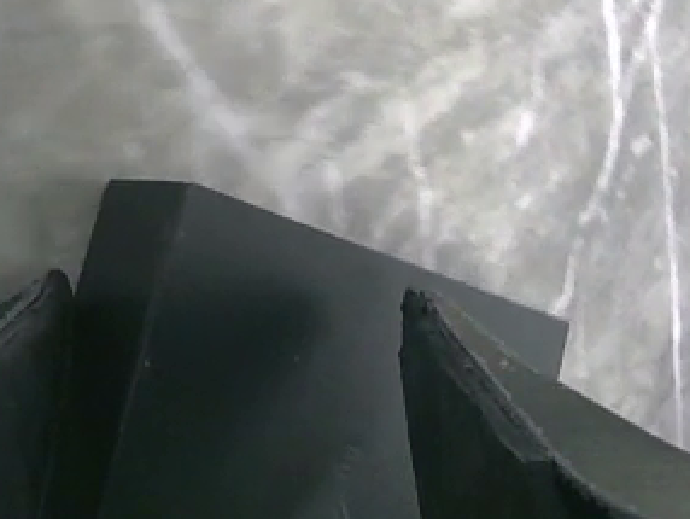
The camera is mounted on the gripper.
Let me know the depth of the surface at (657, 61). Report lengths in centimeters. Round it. Estimated at 26 cm.
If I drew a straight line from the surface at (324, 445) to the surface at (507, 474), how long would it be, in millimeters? 74 mm or so.
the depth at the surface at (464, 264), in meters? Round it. Its depth is about 0.22 m.
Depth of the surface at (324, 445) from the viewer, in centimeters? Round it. It's about 16 cm away.
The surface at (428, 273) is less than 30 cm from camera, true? yes
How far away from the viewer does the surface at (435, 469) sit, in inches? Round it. Maybe 5 in.
